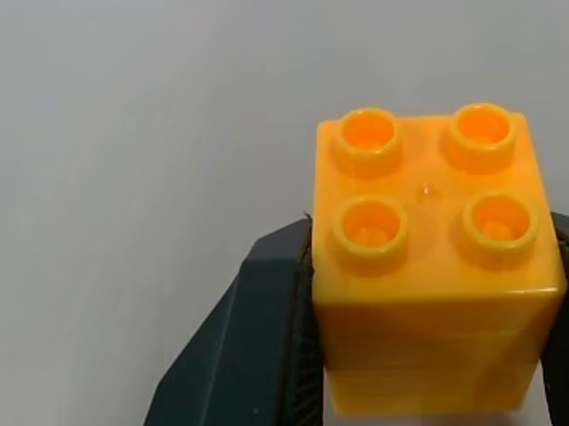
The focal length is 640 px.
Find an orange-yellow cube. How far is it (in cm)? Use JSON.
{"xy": [439, 280], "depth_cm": 7.8}
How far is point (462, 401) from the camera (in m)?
0.100
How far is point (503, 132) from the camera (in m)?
0.091
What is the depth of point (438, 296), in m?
0.078
